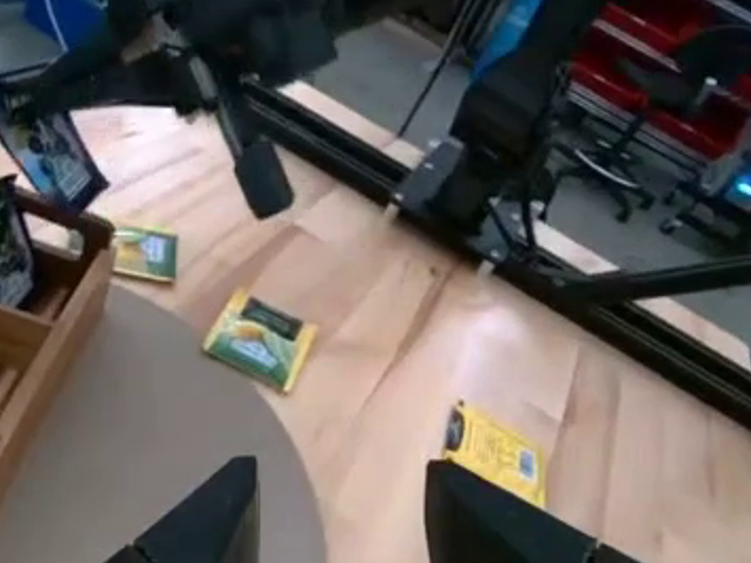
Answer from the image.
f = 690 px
<question>In the horizontal range covered by the dark packet at (39, 136) and the yellow packet at (485, 445), is the yellow packet at (485, 445) at the right or left end?</question>
<answer>right</answer>
<question>Would shifting the gripper to the left, as the camera sees it, shrink its sideways misalignment with the yellow packet at (485, 445)?</question>
<answer>no</answer>
<question>If I draw an arrow from the gripper to the dark packet at (39, 136), does it point left or right?</question>
<answer>left</answer>
<question>Rebuilding this photo as paper cutout layers, should the dark packet at (39, 136) be placed in front of the yellow packet at (485, 445)?</question>
<answer>yes</answer>
